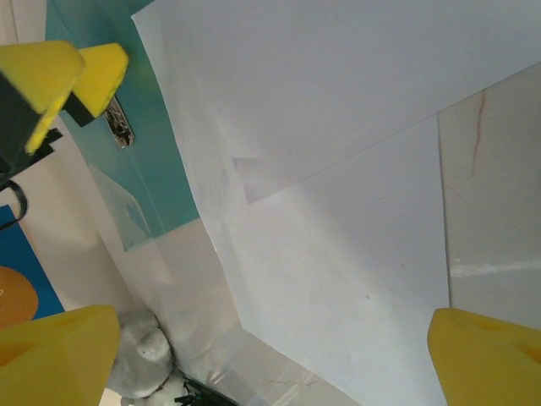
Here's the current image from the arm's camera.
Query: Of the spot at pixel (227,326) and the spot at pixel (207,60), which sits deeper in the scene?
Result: the spot at pixel (227,326)
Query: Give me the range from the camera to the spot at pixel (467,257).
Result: about 13.6 cm
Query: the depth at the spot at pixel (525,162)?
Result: about 10.8 cm
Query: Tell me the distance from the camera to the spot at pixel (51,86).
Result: about 17.2 cm
